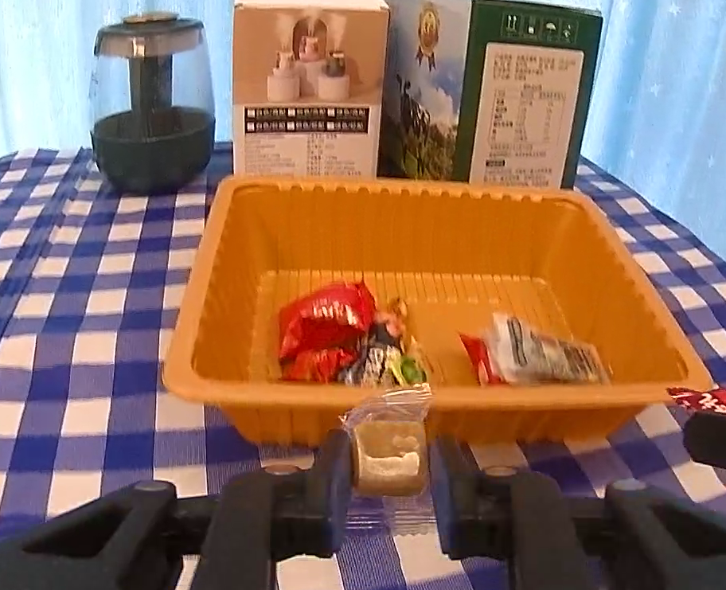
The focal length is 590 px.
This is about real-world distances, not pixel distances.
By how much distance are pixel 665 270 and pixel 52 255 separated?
1.702 feet

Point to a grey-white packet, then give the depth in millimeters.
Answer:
(541, 351), 315 millimeters

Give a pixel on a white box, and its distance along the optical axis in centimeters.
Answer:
(310, 83), 48.5 centimeters

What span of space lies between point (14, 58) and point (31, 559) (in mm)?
935

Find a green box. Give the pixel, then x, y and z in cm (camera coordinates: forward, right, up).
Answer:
[493, 91], at (43.6, 10.1, 15.9)

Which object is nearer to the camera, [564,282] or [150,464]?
[150,464]

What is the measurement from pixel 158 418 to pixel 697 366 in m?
0.293

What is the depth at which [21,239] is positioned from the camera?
1.491 ft

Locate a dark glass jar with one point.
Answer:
(151, 115)

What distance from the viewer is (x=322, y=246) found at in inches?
16.57

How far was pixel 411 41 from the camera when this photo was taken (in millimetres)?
503

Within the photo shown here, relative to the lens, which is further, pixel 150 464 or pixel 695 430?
pixel 150 464

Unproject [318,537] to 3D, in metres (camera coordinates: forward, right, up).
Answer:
(0.091, -0.007, -0.039)

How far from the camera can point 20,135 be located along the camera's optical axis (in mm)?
824

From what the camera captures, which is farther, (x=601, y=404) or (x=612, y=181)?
(x=612, y=181)

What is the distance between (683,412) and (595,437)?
0.245 feet

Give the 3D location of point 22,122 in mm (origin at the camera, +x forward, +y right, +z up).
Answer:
(810, -548, 275)

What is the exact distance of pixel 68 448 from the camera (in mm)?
283

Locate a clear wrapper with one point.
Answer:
(388, 464)

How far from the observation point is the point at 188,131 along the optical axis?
0.523 meters

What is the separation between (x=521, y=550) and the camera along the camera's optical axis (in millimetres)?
73

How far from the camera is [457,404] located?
250 millimetres
